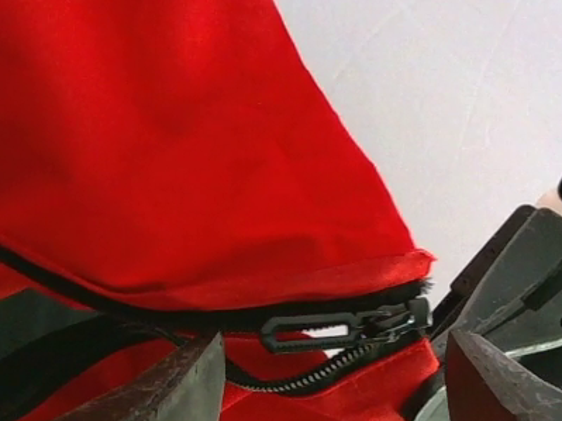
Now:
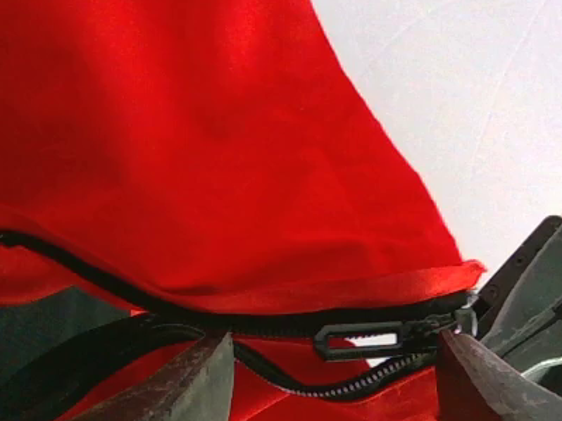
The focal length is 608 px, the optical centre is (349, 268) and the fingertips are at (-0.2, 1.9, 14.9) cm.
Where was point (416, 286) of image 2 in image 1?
[367, 278]
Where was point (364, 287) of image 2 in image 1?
[313, 280]
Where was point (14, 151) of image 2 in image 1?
out of view
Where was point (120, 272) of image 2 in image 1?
[67, 272]
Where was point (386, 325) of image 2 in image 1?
[336, 317]
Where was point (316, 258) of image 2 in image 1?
[259, 254]
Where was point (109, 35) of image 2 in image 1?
[50, 33]
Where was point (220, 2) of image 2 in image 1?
out of view
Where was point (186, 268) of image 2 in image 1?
[134, 266]
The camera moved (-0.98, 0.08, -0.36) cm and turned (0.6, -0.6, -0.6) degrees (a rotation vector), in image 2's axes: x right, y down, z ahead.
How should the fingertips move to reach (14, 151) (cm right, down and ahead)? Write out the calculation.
Match in image 1: out of view, so can't triangulate
Estimated depth ≈ 15.6 cm
Right of the camera = (x − centre x) × depth / focal length = (14 − 349) × 15.6 / 608 = -8.6 cm
Down from the camera = (y − centre y) × depth / focal length = (151 − 268) × 15.6 / 608 = -3.0 cm
From the fingertips = (right, down, depth) − fingertips = (-8.6, -3.0, 15.6) − (-0.2, 1.9, 14.9) = (-8.4, -4.9, 0.7) cm
Would closing now pinch that exact spot? no
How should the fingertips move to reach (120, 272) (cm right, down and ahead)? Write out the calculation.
Match in image 1: (67, 272)
Lens distortion: small
Corrected for the turn = (67, 272) rotated by (-0.6, 0.6, 0.6) degrees = (75, 275)
Parallax in x = 75 − 120 = -45 px
Pixels from centre = 75 − 349 = -274 px
Depth = (focal length × move right − pixels from centre × move ahead) / parallax = (608 × (-0.98) − (-274) × (-0.36)) / (-45) = (-595.84 − 98.64) / (-45) = -694.48 / (-45) = 15.4 cm
Right of the camera = (x − centre x) × depth / focal length = (120 − 349) × 15.4 / 608 = -5.8 cm
Down from the camera = (y − centre y) × depth / focal length = (272 − 268) × 15.4 / 608 = 0.1 cm
From the fingertips = (right, down, depth) − fingertips = (-5.8, 0.1, 15.4) − (-0.2, 1.9, 14.9) = (-5.6, -1.8, 0.5) cm
Would closing now pinch that exact spot? no
